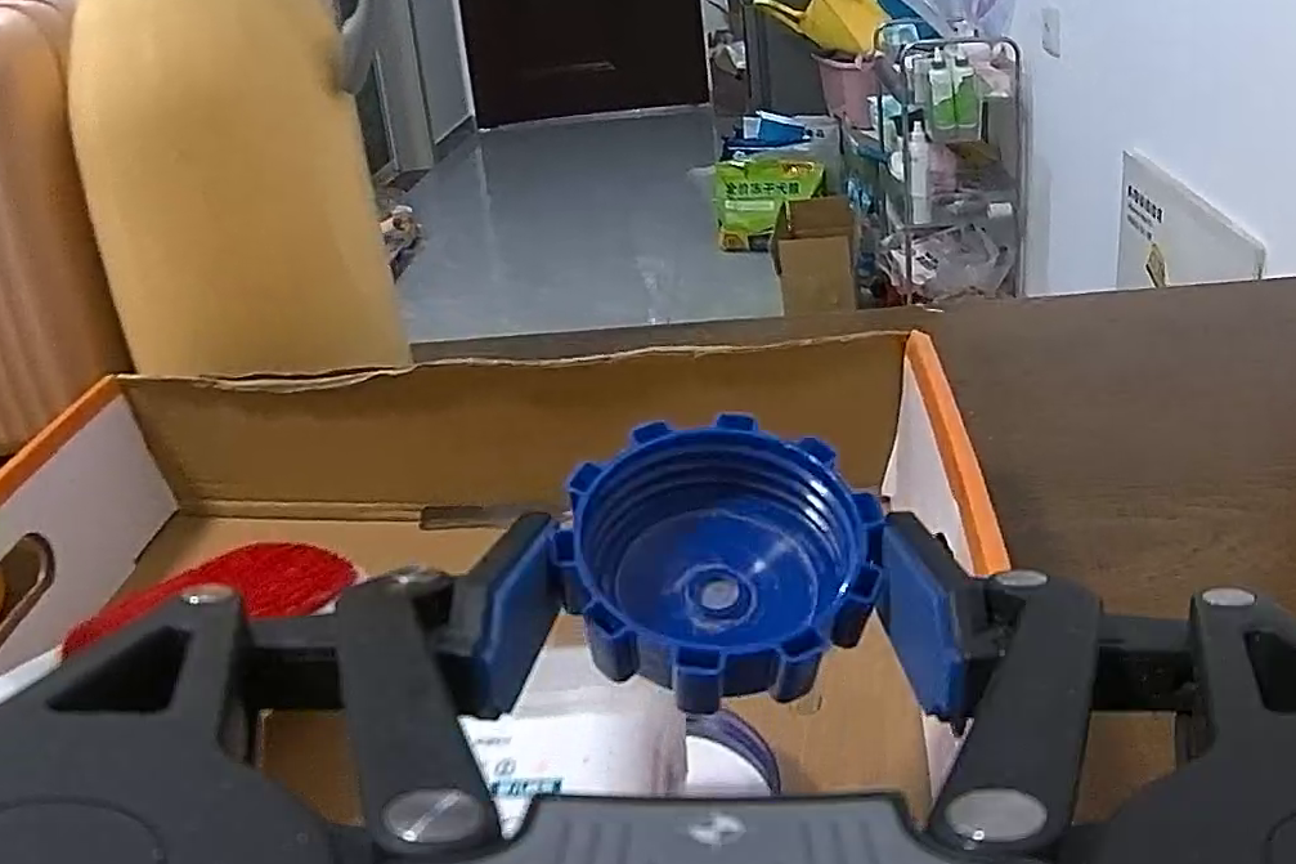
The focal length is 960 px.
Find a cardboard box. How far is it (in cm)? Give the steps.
Location: (814, 231)
Edges: (774, 259), (852, 251)
Apparent size = √((852 - 774)² + (259 - 251)²) = 78 px
Physical size ≈ 16.8 cm
Distance = focal length · physical size / apparent size = 960 · 16.8 / 78 = 206.8 cm
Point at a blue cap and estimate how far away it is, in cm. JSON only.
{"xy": [720, 556], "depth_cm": 15.6}
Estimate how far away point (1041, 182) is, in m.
1.81
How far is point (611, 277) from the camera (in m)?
2.71
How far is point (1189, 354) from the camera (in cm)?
42.7
